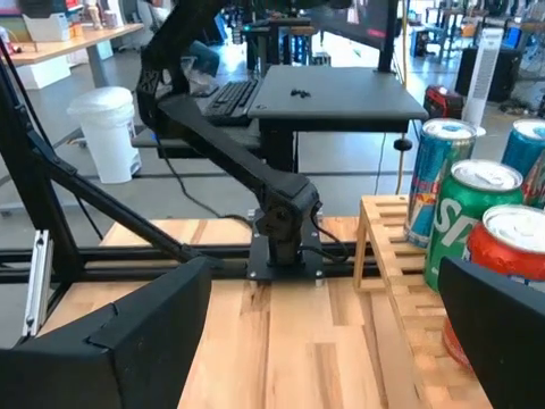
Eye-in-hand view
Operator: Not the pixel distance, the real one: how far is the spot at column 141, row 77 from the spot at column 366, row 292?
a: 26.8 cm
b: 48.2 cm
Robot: b
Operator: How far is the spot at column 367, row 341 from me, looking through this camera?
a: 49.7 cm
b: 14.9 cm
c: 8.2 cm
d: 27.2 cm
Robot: a
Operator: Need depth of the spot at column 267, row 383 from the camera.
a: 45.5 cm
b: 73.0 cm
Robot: a
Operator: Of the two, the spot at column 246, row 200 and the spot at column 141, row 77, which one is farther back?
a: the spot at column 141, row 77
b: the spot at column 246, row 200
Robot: b
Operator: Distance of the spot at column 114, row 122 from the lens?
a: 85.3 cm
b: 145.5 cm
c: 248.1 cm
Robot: c
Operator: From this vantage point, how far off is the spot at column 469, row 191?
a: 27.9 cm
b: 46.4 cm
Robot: a
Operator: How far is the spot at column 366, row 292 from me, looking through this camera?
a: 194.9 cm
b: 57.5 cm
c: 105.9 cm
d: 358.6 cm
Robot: b
